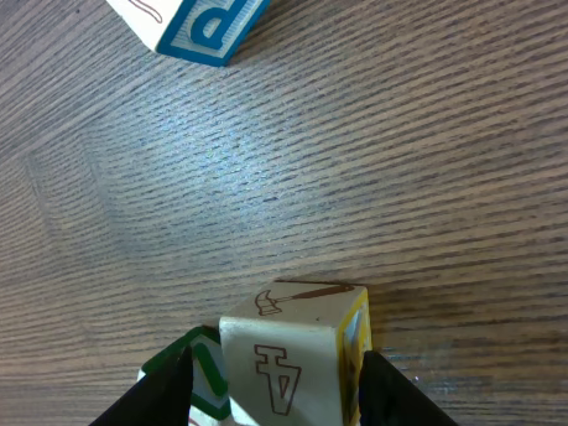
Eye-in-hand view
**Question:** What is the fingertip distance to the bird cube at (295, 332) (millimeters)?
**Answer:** Approximately 12 millimeters.

